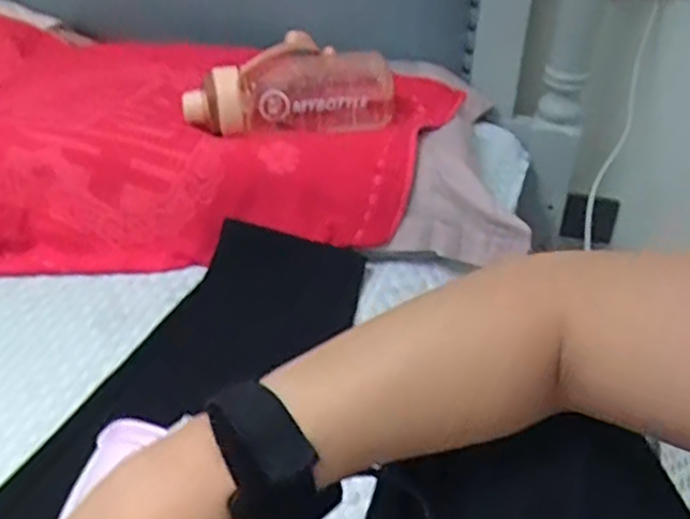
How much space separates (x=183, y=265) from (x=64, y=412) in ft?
0.641

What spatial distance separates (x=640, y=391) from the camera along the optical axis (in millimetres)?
301

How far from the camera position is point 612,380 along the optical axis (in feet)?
1.005

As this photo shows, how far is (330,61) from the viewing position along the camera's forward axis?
0.806 m

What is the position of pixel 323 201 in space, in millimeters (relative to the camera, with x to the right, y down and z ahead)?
(-22, -58, 734)

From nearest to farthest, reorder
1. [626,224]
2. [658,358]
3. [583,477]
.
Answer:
[658,358] < [583,477] < [626,224]

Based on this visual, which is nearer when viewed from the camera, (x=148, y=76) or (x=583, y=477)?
(x=583, y=477)

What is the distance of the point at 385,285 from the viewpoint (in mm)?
748

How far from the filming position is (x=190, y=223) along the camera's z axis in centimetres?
75.6

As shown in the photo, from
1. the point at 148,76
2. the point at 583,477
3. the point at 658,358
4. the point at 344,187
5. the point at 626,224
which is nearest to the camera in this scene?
the point at 658,358

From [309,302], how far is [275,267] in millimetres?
48

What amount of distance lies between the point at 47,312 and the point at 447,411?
515 millimetres

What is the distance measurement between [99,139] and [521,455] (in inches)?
21.87

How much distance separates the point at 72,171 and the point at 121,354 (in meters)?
0.212

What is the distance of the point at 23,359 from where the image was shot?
0.670m

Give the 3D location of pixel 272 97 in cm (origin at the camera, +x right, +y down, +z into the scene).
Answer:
(-7.5, -16.9, 76.8)

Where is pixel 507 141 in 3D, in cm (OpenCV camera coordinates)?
(20.0, -14.6, 90.5)

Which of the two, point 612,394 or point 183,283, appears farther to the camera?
point 183,283

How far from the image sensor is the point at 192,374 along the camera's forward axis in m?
0.670

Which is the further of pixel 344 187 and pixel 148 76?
pixel 148 76

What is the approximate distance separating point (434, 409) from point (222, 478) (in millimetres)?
95

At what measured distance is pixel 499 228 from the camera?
0.715m

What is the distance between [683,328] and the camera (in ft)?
0.952
